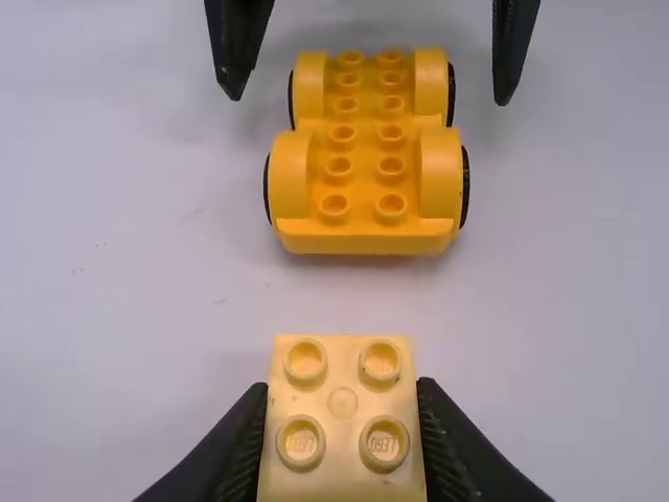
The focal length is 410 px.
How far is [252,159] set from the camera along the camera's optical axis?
0.169 m

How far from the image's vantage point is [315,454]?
0.076 m

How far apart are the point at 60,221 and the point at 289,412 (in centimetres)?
13.0

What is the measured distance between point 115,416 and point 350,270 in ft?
0.258

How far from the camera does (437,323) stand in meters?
0.120

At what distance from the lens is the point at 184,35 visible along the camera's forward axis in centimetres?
24.0

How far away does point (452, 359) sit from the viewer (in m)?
0.113

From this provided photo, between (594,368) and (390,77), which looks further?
(390,77)

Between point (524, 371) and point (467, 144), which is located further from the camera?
point (467, 144)

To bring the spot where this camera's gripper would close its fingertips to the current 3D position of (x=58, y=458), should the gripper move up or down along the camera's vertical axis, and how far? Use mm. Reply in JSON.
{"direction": "down", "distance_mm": 18}

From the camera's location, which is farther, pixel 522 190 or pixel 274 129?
pixel 274 129

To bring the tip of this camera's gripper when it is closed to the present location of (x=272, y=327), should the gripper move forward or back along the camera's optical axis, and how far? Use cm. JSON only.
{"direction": "forward", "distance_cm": 2.8}

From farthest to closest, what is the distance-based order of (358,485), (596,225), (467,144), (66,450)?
(467,144) → (596,225) → (66,450) → (358,485)

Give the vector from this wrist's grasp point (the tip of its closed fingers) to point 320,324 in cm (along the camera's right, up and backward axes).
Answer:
(-0.7, 1.4, -2.7)

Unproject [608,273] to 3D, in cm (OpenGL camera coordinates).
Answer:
(8.2, -0.6, -12.5)

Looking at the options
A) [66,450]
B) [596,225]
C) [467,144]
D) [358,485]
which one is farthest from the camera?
[467,144]

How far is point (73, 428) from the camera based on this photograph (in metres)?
0.109

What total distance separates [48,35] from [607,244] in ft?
1.070

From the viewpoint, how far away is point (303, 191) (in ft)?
0.371

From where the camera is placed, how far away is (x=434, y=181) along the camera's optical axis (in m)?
0.111

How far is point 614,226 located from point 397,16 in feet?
0.567

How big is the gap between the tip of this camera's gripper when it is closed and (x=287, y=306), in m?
0.041

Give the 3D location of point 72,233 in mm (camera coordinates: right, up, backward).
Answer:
(-101, 8, -151)

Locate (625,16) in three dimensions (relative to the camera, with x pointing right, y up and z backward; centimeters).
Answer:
(15.1, 12.8, -21.7)

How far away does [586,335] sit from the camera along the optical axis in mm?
114

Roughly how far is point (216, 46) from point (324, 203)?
0.237 ft

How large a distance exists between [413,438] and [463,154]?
0.082 m
